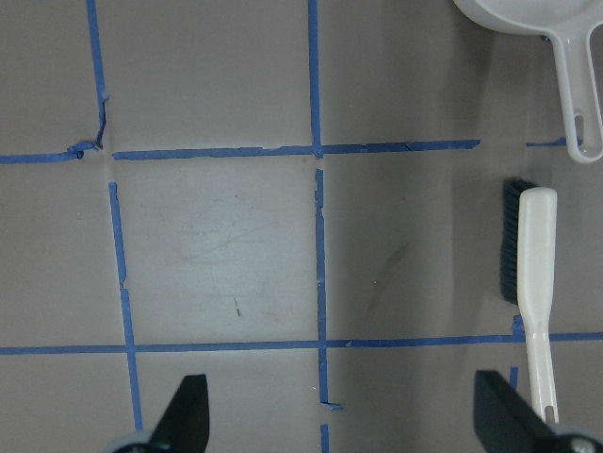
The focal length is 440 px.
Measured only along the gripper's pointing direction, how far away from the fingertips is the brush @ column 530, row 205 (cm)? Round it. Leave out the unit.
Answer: 30
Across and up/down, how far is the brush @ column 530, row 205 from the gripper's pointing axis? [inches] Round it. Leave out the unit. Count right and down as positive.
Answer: [9, -2]
